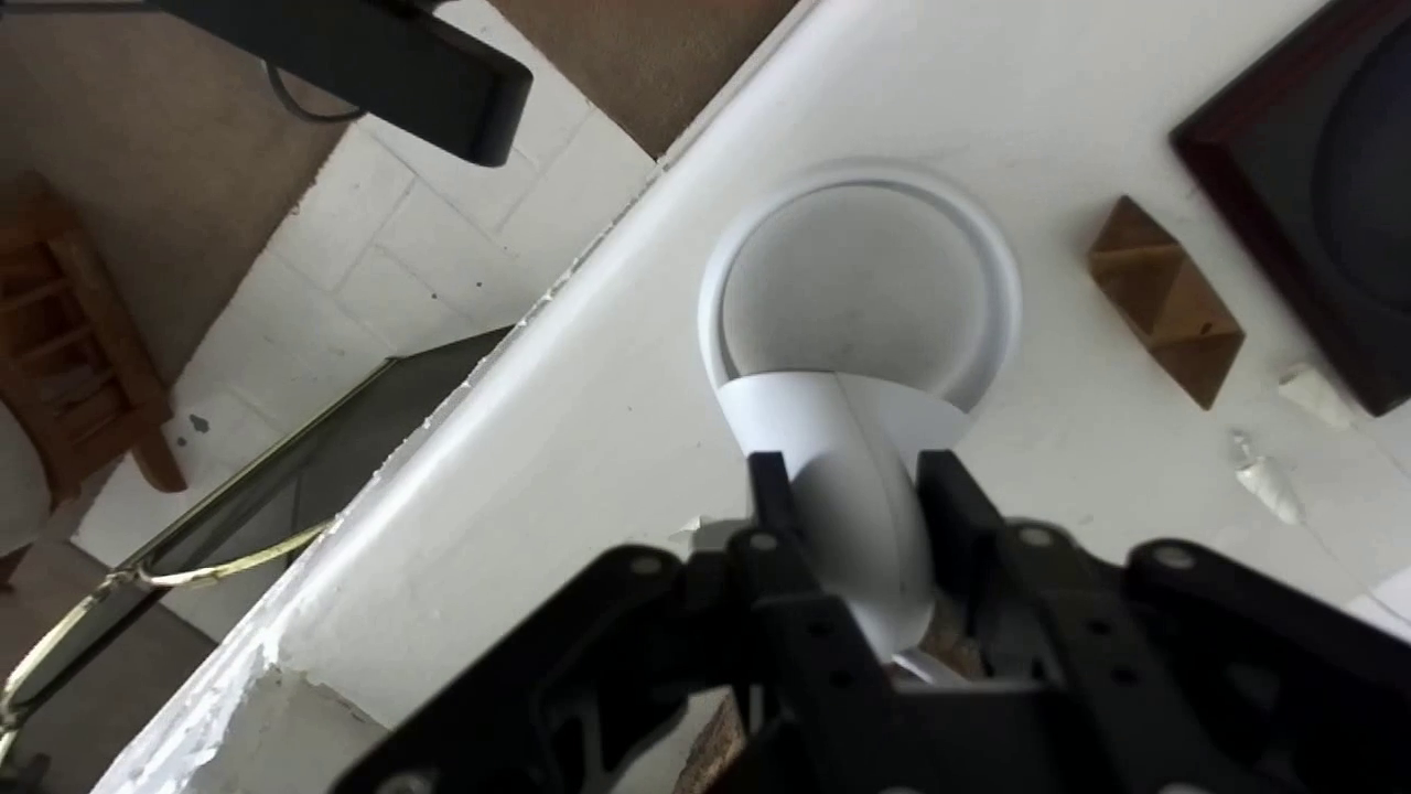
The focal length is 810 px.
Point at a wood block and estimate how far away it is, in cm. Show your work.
Location: (1175, 298)
Endpoints: (1106, 221), (1225, 378)
Size in pixels = sqrt((1225 - 1106)^2 + (378 - 221)^2) = 197 px
Actual size: about 6.0 cm
Depth = focal length * actual size / size in pixels = 810 * 6.0 / 197 = 24.7 cm
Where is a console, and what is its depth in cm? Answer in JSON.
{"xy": [849, 412], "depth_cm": 18.7}
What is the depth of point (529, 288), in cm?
161.0
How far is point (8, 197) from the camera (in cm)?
147.5
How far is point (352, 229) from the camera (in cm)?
155.9
